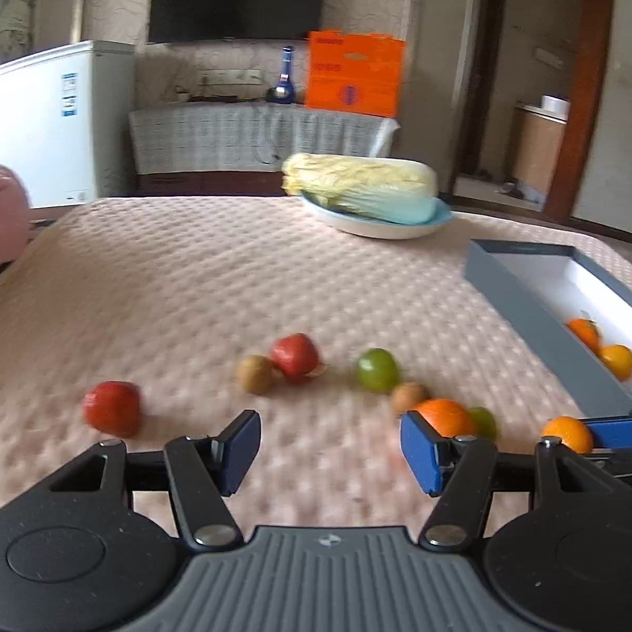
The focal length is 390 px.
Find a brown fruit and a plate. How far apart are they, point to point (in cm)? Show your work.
Brown fruit: at (255, 371), depth: about 23.1 cm
Plate: at (357, 225), depth: about 43.3 cm
Difference in the image plane: about 16.1 cm
Depth difference = 43.3 - 23.1 = 20.2 cm
Total distance = sqrt(difference in the image plane^2 + depth difference^2) = sqrt(16.1^2 + 20.2^2) = 25.8 cm
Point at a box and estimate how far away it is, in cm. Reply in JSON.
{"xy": [354, 71], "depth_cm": 144.5}
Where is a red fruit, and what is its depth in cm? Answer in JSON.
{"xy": [113, 404], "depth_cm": 18.3}
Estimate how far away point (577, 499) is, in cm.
6.0
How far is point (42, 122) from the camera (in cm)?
117.5
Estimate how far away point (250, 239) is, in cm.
42.2
